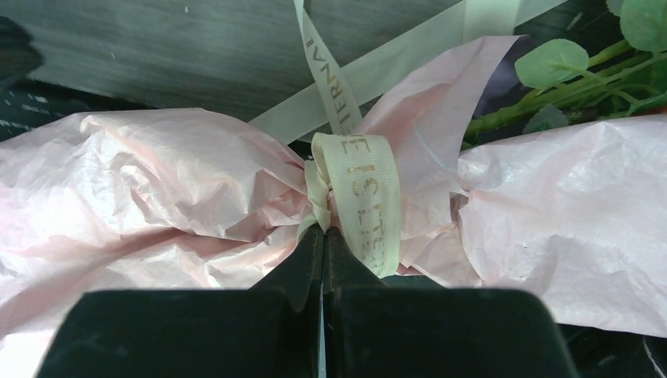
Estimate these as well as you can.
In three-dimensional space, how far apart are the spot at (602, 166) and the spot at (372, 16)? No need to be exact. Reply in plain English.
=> The Euclidean distance from the spot at (602, 166) to the spot at (372, 16) measures 12 centimetres.
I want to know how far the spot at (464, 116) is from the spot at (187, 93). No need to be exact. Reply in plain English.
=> The real-world distance between the spot at (464, 116) and the spot at (187, 93) is approximately 15 centimetres.
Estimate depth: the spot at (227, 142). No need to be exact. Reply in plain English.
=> Judging by eye, the spot at (227, 142) is 14 centimetres from the camera.
